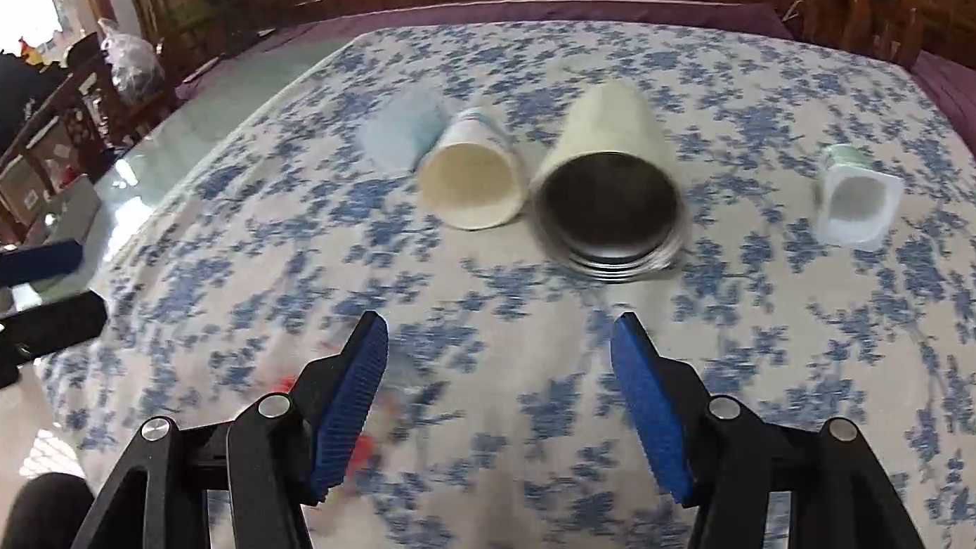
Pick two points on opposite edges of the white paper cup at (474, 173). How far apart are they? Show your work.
Real size ≈ 7.5 cm
Endpoints: (430, 207), (513, 145)
Size in pixels = √((513 - 430)² + (207 - 145)²) = 104 px
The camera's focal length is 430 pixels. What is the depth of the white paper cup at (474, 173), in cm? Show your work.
Depth = focal length × real size / size in pixels = 430 × 7.5 / 104 = 31.0 cm
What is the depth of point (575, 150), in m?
0.22
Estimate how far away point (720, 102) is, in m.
0.40
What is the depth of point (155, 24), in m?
1.30
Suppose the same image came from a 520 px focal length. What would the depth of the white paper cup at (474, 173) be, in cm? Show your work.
Depth = focal length × real size / size in pixels = 520 × 7.5 / 104 = 37.5 cm
